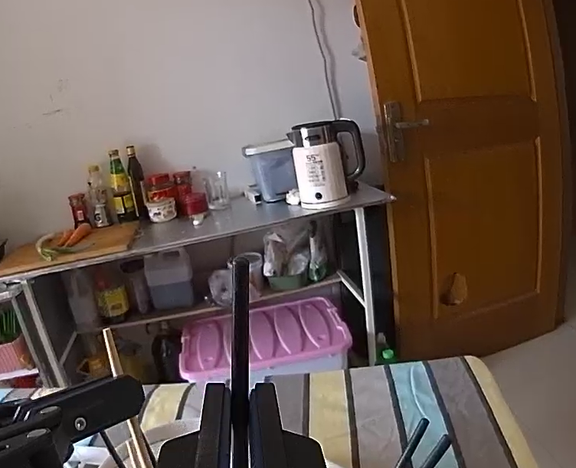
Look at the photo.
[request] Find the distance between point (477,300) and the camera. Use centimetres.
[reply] 164.8
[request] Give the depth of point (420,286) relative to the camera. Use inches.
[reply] 61.9
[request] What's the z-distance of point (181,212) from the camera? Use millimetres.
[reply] 1583
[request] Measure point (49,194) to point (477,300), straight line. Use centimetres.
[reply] 163.1
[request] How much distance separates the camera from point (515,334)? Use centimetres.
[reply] 172.9
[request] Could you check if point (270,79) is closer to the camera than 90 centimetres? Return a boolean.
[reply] false
